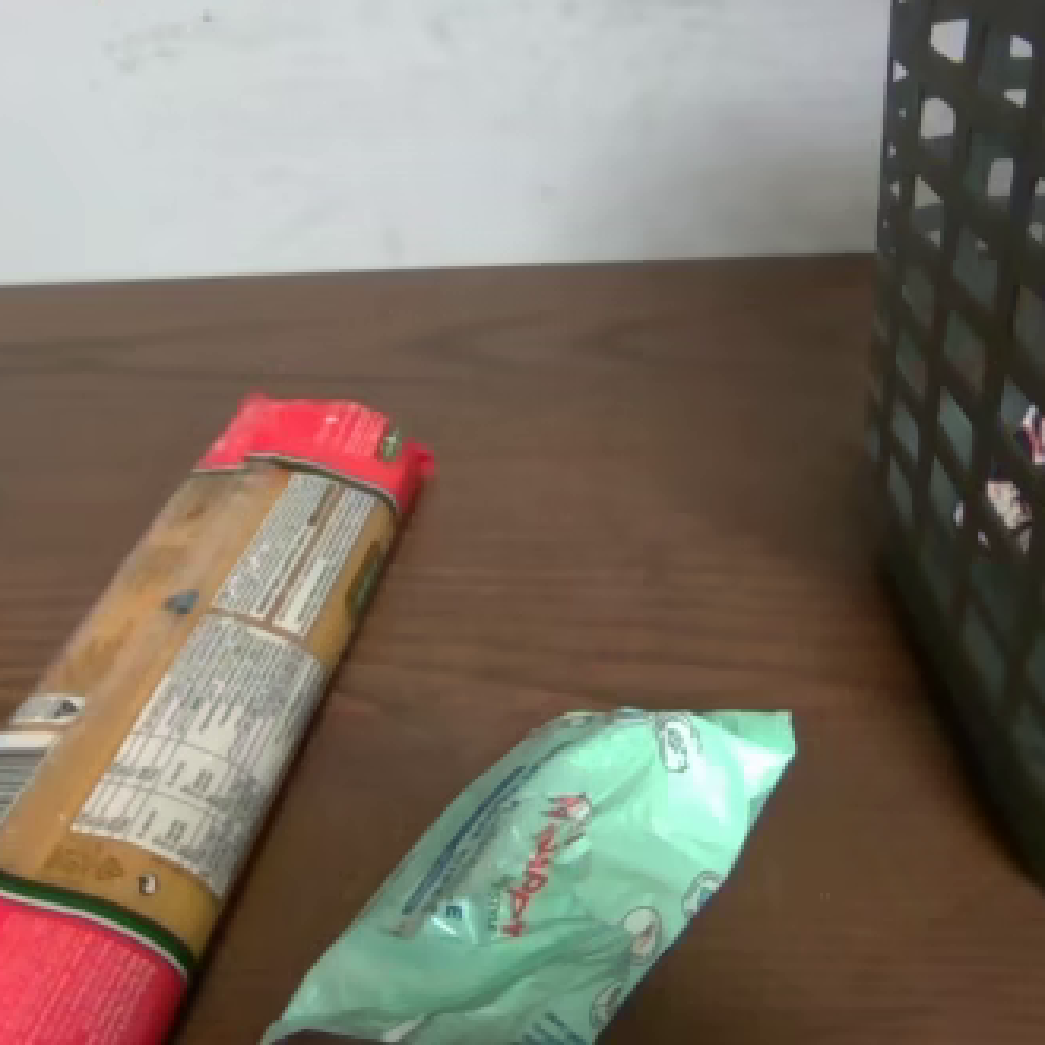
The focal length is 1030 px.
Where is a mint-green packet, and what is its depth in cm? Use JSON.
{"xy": [562, 872], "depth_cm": 22.4}
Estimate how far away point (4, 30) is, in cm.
54.7
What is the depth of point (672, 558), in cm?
38.2
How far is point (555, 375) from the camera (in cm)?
50.1
